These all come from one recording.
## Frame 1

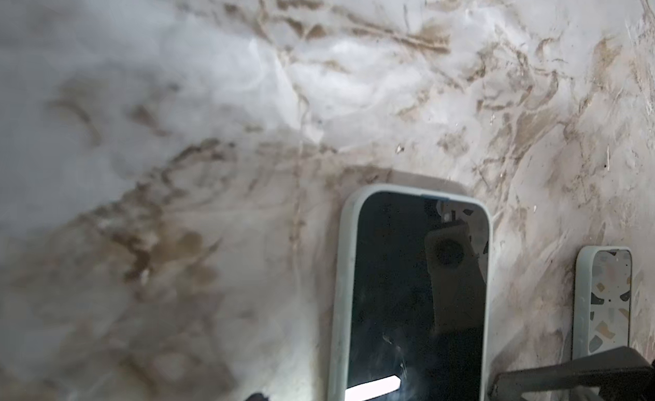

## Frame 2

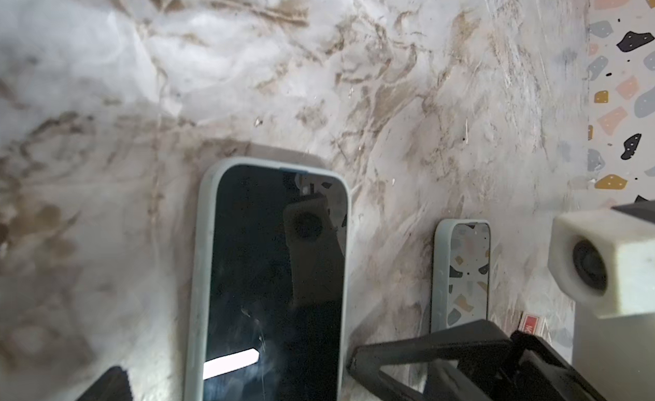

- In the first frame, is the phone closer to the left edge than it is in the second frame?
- no
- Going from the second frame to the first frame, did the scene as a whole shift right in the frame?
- yes
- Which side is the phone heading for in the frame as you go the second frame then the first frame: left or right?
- right
